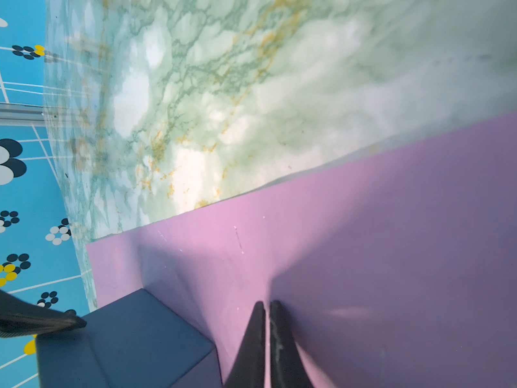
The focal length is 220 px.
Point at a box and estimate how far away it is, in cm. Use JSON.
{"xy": [127, 343], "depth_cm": 14.4}
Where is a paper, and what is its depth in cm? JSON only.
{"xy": [376, 234], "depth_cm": 6.4}
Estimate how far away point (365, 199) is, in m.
0.06
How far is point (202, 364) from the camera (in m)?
0.13
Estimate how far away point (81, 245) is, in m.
0.46
